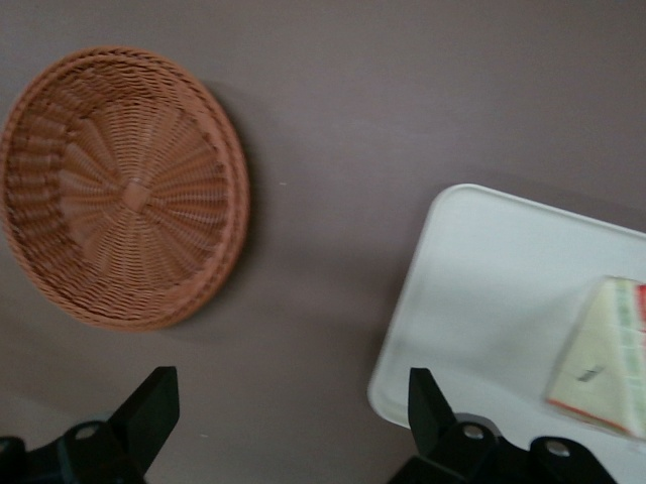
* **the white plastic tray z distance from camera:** 39.1 cm
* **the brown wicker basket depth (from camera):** 44.8 cm
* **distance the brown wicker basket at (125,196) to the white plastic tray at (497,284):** 41.7 cm
